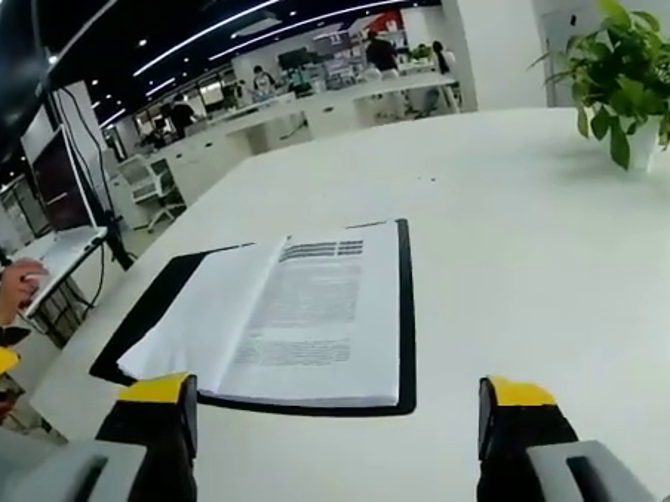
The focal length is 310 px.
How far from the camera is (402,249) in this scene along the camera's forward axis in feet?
1.38

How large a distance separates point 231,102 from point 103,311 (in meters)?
5.82

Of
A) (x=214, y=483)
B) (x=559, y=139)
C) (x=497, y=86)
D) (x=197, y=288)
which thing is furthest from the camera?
(x=497, y=86)

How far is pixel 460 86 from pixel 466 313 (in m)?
3.09

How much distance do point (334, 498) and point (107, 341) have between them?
18.24 inches

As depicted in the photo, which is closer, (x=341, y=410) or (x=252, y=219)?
(x=341, y=410)

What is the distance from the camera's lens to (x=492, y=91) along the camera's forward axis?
87.96 inches

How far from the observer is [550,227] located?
0.37 meters

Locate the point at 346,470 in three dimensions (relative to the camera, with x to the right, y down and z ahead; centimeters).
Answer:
(0.9, 17.4, 20.4)

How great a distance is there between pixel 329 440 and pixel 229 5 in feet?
18.52

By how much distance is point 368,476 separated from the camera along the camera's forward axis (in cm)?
19.5

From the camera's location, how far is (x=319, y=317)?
346 millimetres

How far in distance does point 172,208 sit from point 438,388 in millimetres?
3436

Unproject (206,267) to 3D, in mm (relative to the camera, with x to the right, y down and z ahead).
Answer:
(-233, 30, 536)

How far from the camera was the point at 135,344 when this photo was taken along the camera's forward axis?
39.2 centimetres

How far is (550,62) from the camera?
7.463ft

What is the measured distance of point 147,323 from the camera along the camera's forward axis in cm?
43.8

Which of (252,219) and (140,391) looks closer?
(140,391)

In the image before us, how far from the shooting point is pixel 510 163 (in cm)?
56.4

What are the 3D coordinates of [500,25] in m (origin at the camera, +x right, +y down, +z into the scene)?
(1.418, -1.909, 1.867)

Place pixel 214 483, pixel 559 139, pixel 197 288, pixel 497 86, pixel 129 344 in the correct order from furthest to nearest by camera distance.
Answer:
pixel 497 86
pixel 559 139
pixel 197 288
pixel 129 344
pixel 214 483

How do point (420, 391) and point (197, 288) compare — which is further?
point (197, 288)

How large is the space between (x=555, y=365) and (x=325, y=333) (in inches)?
9.21
